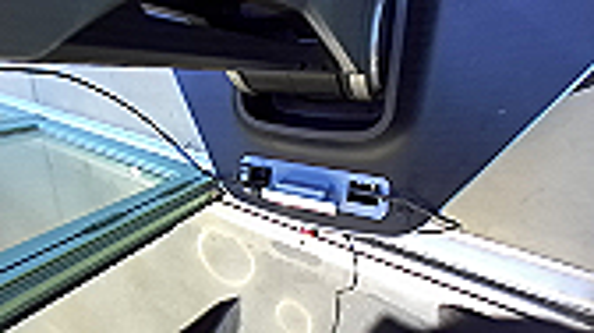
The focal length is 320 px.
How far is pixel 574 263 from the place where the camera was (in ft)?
1.891

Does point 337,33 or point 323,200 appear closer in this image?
point 337,33

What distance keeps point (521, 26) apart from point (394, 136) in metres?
0.163

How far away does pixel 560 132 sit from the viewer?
532 millimetres

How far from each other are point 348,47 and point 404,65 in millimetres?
108

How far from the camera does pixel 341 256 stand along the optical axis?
0.790 meters

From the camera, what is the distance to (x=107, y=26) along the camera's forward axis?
126 millimetres

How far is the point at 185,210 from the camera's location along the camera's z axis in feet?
2.977

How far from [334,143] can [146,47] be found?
30.5 cm

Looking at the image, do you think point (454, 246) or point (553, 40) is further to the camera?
point (454, 246)

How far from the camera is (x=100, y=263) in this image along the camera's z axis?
2.274 feet

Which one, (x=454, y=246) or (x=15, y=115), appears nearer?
(x=454, y=246)

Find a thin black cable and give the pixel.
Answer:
(114, 93)

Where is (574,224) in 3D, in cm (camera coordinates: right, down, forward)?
(48.8, 10.2, 56.1)

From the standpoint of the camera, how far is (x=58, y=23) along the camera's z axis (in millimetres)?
101

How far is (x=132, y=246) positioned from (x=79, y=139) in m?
0.717

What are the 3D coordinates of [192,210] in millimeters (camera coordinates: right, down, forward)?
(-298, 127, 921)

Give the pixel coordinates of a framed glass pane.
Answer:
(76, 185)

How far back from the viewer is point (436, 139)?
1.216 ft
